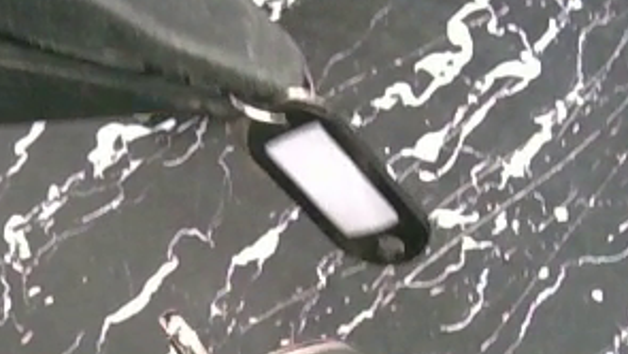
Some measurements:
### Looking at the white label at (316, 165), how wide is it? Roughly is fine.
12 mm

